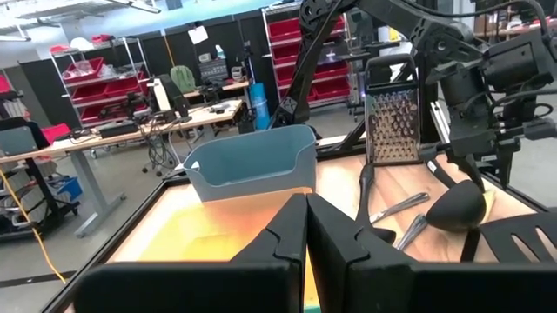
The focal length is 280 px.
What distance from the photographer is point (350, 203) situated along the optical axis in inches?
21.87

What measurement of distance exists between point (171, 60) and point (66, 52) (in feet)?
5.056

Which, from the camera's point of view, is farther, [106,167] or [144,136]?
[106,167]

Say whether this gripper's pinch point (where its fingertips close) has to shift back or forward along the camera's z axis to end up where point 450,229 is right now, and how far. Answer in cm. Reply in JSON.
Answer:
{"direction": "forward", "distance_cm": 29.4}

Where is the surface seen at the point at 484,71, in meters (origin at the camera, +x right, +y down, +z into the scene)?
(0.295, -0.127, 0.404)

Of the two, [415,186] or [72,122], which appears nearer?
[415,186]

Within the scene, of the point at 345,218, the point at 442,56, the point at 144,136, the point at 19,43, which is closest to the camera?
the point at 345,218

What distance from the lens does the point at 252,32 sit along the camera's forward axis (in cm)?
451.3

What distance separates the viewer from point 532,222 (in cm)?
35.0

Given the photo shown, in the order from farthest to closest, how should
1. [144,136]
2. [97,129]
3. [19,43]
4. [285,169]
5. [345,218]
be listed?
[19,43], [97,129], [144,136], [285,169], [345,218]

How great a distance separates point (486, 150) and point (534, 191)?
2.219 meters

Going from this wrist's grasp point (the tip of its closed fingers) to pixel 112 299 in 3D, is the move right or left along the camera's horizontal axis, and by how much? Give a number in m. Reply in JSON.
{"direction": "left", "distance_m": 0.032}

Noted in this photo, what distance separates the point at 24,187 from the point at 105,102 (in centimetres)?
231.8

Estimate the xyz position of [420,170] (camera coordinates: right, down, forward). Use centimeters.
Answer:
(31.3, 2.6, 62.8)

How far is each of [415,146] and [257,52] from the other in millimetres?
4354

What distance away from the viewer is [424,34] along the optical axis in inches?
17.02

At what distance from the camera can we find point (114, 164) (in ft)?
14.756

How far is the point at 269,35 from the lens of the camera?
14.499 feet

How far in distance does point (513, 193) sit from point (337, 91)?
422.8 centimetres

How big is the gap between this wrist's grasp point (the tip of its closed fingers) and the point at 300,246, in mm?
44

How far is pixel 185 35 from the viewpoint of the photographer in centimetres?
444.7

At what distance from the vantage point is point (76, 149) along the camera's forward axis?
224.9 centimetres

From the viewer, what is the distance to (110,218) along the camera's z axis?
2.797 m

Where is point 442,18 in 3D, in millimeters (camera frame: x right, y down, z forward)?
(255, -222, 440)

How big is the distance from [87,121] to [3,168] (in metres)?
2.467

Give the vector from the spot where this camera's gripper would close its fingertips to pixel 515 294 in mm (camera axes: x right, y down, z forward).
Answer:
(20, -2, -74)

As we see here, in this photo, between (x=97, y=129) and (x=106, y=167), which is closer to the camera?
(x=97, y=129)
